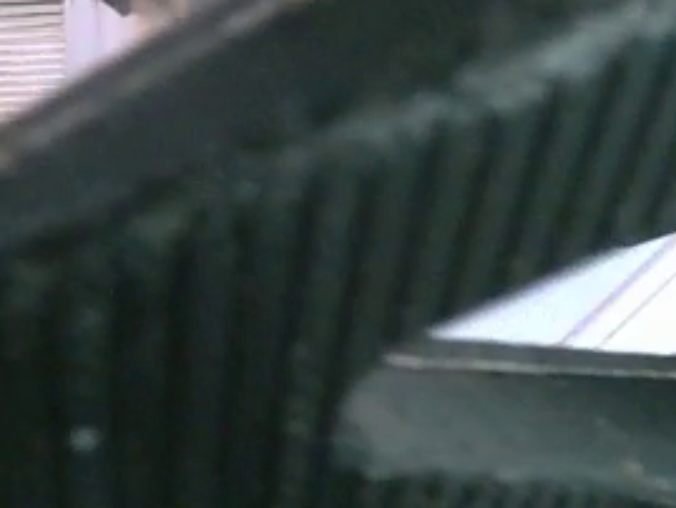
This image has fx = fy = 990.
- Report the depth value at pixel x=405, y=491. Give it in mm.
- I'd estimate 39 mm.
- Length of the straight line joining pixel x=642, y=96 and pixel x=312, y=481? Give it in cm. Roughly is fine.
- Looks like 2 cm.
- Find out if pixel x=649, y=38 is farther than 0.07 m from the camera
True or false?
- False.
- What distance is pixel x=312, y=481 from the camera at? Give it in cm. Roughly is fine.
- Its depth is about 4 cm.
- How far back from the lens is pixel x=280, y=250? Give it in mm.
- Looks like 30 mm.
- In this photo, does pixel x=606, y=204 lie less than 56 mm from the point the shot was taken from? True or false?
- True.
